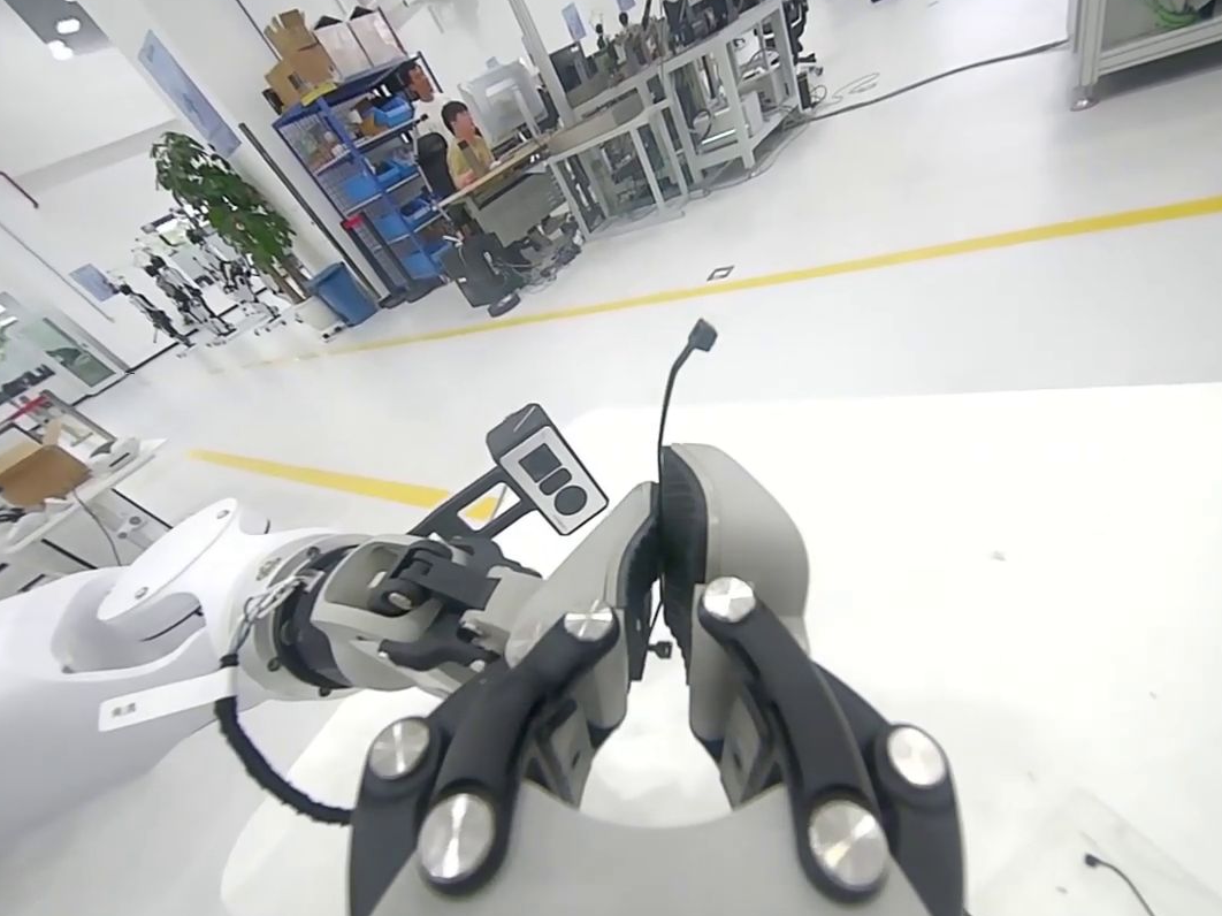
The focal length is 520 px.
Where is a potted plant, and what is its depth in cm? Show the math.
Pixel: (191, 173)
Edges: (217, 234), (257, 191)
Apparent size = sqrt((257 - 217)**2 + (234 - 191)**2) = 59 px
Real size ~ 52.1 cm
Depth = focal length * real size / apparent size = 520 * 52.1 / 59 = 459.2 cm
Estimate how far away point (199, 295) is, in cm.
553.3
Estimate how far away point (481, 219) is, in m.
3.763
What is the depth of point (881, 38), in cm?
441.6
